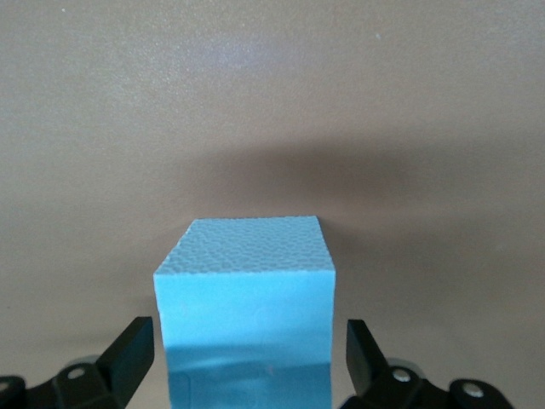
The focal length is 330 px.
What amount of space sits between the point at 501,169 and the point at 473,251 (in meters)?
0.041

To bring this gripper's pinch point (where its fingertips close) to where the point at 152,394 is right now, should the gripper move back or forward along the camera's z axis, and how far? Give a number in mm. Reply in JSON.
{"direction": "forward", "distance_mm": 22}

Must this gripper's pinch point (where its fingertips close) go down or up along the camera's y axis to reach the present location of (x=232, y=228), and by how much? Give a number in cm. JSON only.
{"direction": "up", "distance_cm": 5.0}

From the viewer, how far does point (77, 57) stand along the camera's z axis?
0.142 metres

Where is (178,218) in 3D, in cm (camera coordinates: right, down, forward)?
(-4.7, 0.6, 16.0)

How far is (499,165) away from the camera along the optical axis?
0.152 meters

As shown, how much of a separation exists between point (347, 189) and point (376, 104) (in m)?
0.040

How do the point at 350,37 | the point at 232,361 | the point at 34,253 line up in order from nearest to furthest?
1. the point at 232,361
2. the point at 350,37
3. the point at 34,253

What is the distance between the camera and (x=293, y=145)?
150 millimetres

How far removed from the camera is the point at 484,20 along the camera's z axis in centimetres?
13.7

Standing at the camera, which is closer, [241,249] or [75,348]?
[241,249]

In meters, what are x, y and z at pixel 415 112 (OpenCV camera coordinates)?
(0.063, -0.042, 0.146)

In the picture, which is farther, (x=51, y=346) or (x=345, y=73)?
(x=51, y=346)

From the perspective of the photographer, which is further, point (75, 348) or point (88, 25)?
point (75, 348)

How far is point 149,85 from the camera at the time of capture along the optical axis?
0.145 meters

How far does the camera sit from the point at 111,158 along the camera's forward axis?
0.153 m

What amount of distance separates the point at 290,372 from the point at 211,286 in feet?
0.129

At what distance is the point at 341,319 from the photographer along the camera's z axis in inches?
6.77

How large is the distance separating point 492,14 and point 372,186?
0.086 m

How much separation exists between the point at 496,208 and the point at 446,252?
0.031 meters

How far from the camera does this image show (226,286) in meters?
0.102

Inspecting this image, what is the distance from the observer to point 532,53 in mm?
140

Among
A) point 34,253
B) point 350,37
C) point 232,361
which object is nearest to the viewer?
point 232,361

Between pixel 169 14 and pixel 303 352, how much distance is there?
143 millimetres

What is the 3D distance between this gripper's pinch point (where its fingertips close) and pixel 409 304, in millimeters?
81

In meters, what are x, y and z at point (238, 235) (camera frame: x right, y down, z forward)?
(-0.015, 0.012, 0.136)

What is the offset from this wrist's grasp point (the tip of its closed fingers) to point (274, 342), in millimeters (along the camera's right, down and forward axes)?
(11, -16, -58)
